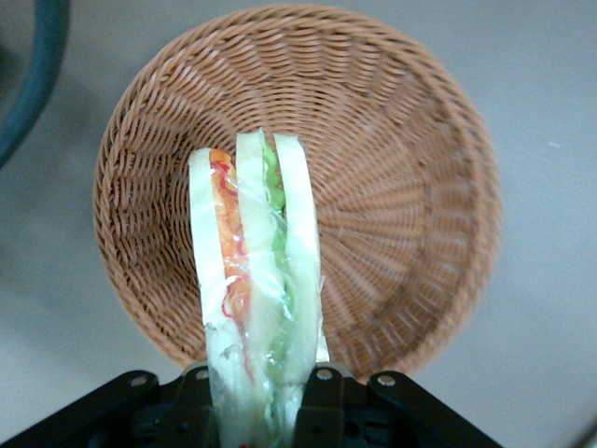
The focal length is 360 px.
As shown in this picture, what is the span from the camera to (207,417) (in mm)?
91

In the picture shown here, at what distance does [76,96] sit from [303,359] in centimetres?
31.0

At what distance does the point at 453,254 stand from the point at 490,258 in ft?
0.084

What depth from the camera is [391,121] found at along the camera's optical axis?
275 millimetres

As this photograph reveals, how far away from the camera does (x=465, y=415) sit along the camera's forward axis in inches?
13.52

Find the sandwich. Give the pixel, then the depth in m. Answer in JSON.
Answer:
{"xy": [254, 281], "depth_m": 0.122}

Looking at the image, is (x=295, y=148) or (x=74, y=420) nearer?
(x=74, y=420)

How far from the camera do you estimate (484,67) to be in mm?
276

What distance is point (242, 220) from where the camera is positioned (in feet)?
0.422

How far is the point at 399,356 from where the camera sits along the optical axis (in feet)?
0.911

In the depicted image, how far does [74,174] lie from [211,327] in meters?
0.277

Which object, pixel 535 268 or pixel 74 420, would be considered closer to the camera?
pixel 74 420

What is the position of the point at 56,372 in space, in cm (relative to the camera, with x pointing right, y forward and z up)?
(-25.1, 37.0, -14.8)

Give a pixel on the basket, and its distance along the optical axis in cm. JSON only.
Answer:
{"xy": [402, 188], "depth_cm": 28.3}

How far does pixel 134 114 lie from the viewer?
0.825ft

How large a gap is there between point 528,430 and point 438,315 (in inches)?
7.28

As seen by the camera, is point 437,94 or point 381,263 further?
point 381,263

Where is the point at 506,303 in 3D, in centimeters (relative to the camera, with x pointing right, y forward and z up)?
(18.1, 31.6, -6.6)

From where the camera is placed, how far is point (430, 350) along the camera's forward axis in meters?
0.268
